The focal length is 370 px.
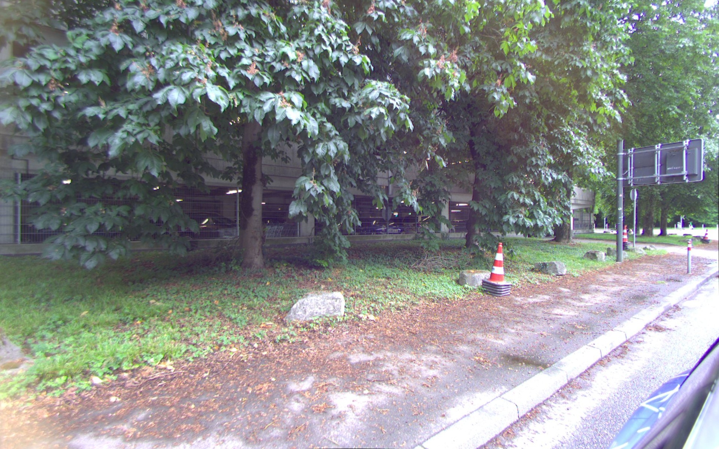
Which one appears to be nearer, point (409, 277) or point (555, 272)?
point (409, 277)

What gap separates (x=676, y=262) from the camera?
509 inches

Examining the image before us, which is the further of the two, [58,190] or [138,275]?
[138,275]

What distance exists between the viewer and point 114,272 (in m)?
6.27

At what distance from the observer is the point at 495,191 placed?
29.0ft

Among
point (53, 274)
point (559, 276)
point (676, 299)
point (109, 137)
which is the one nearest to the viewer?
point (109, 137)

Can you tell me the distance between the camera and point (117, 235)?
4613 millimetres

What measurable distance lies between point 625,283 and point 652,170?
22.7ft

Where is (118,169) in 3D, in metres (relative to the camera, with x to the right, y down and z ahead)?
(-6.09, -1.27, 9.57)

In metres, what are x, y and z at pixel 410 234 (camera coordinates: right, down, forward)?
(2.45, 0.58, 16.34)

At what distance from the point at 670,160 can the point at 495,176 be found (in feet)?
26.1

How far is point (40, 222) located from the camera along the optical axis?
412 centimetres

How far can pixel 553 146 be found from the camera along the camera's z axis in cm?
892

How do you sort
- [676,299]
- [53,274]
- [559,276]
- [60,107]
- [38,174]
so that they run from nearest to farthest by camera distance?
[60,107], [38,174], [53,274], [676,299], [559,276]

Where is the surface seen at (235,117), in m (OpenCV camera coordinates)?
(-1.11, -0.92, 3.46)

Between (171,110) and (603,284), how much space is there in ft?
28.9

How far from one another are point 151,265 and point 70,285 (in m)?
1.86

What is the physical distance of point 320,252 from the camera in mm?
7872

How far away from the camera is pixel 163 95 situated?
271 cm

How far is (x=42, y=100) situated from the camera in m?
3.36

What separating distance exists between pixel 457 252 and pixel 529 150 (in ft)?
13.6

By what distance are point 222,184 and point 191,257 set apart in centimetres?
398

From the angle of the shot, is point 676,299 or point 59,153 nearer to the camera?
point 59,153
